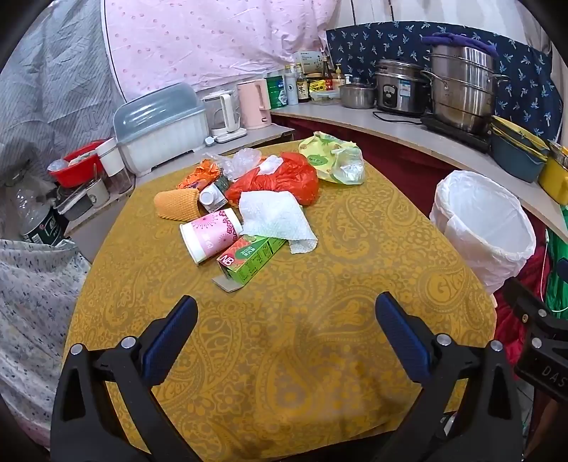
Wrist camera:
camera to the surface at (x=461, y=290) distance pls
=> ~20.9 cm
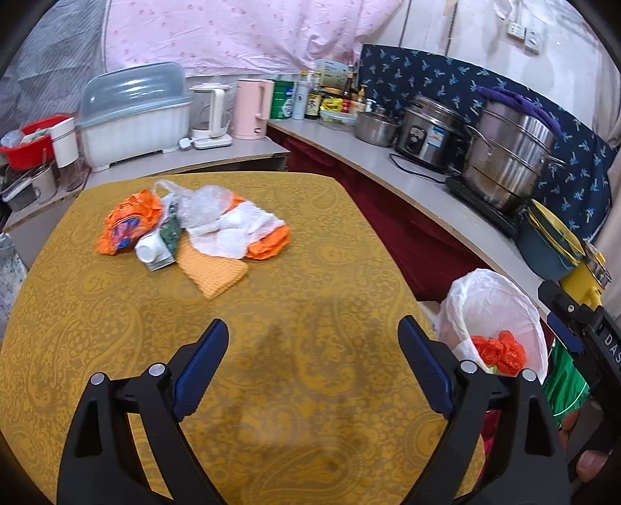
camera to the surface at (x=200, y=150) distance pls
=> ~68.0 cm
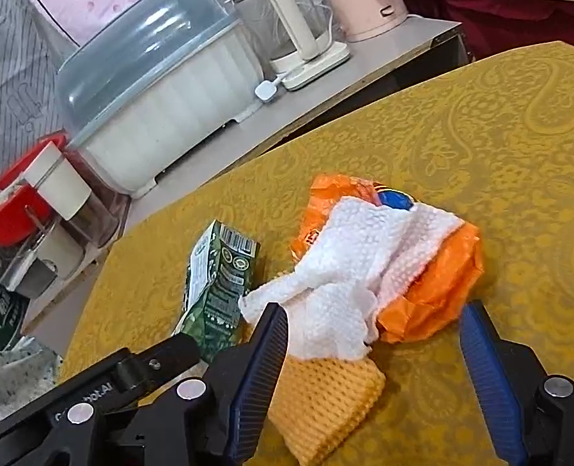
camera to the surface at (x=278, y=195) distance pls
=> ~39.7 cm
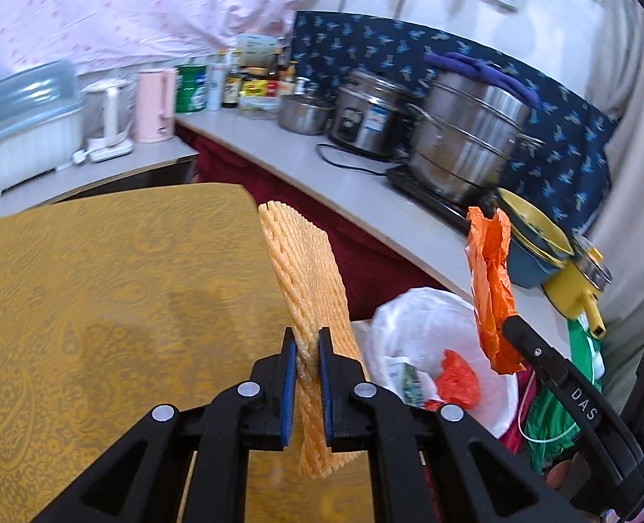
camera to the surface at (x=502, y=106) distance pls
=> ~44.1 cm
